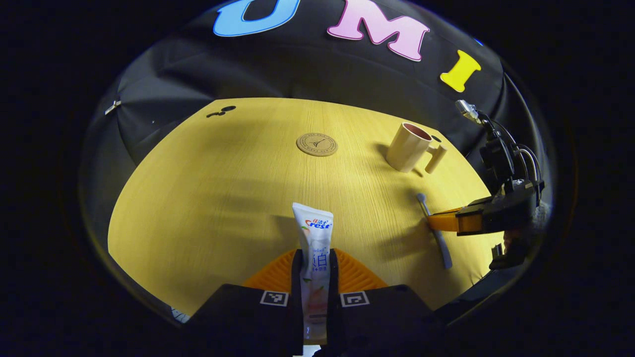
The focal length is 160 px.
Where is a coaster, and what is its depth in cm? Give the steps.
Position in the image: (316, 144)
Edges: (296, 144), (337, 144)
Apparent span = 337 − 296 = 41 px
Actual span ≈ 9.4 cm
Distance = focal length × actual span / apparent span = 160 × 9.4 / 41 = 36.7 cm
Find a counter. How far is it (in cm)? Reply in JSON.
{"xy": [208, 199], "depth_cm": 20.1}
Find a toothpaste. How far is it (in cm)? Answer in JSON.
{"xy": [315, 258], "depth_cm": 11.6}
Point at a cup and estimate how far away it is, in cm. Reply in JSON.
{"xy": [409, 147], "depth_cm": 28.8}
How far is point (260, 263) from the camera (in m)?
0.157
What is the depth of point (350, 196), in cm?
25.5
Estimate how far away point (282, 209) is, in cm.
21.7
